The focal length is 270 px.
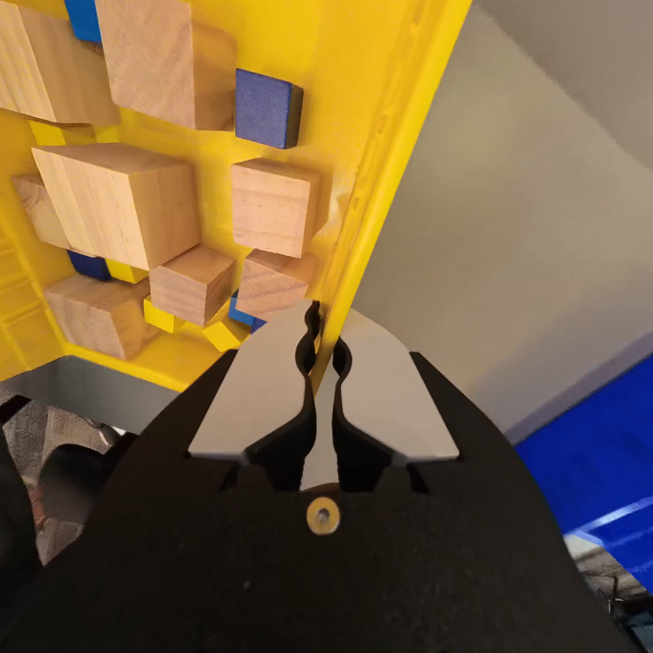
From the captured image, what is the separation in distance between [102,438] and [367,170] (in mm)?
1764

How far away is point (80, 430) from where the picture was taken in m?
1.363

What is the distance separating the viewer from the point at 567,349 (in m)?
0.272

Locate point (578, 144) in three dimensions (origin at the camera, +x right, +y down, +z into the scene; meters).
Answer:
(0.173, -0.125, 0.188)

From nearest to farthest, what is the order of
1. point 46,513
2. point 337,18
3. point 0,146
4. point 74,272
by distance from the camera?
point 337,18, point 0,146, point 74,272, point 46,513

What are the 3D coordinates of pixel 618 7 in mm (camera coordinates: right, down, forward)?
(165, -180, 155)

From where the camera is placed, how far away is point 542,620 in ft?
0.127

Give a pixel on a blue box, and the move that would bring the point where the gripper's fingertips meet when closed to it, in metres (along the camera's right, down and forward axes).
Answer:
[597, 470], offset (0.259, 0.147, 0.117)

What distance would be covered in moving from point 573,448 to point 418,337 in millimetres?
207

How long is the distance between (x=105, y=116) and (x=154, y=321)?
0.412ft

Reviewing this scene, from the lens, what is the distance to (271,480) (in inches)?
2.84

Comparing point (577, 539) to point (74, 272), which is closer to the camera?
point (74, 272)

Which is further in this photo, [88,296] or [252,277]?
[88,296]

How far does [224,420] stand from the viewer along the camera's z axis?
0.071 meters

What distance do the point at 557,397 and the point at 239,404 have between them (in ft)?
1.202

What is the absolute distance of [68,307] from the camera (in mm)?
185

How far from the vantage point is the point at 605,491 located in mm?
247

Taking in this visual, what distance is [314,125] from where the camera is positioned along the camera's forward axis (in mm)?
144
